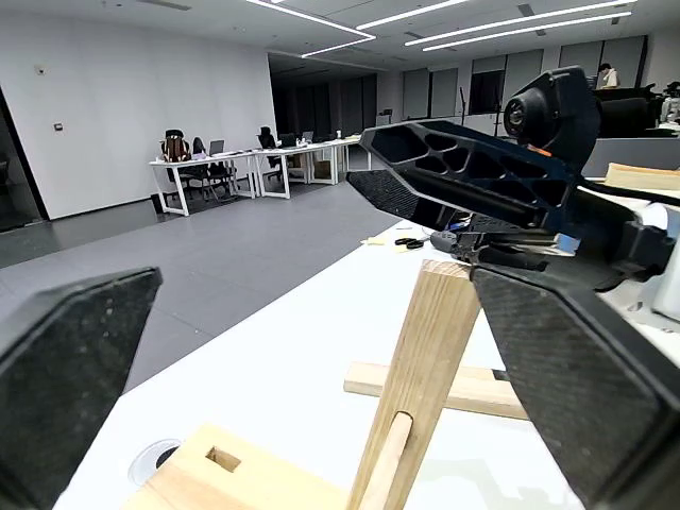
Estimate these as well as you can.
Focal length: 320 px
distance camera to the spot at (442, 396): 16.6 cm
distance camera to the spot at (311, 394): 41.5 cm
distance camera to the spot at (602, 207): 14.3 cm
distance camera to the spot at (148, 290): 8.7 cm
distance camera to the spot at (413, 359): 16.5 cm
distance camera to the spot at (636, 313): 17.0 cm
